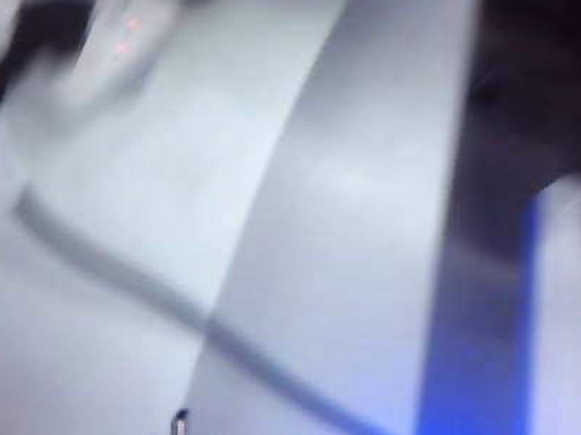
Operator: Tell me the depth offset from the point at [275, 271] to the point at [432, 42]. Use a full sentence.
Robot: Taking the point at [275, 271] as the reference, the point at [432, 42] is farther away by 4.3 in.
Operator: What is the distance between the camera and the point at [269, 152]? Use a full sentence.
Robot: From where the picture was taken, the point at [269, 152] is about 13.8 in away.
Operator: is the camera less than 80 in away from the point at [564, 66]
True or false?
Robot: true
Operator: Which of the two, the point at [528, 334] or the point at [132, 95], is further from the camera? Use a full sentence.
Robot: Of the point at [528, 334] and the point at [132, 95], the more distant from the viewpoint is the point at [528, 334].
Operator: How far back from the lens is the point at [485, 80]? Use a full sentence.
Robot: Relative to the camera, the point at [485, 80] sits at a depth of 60.5 in.
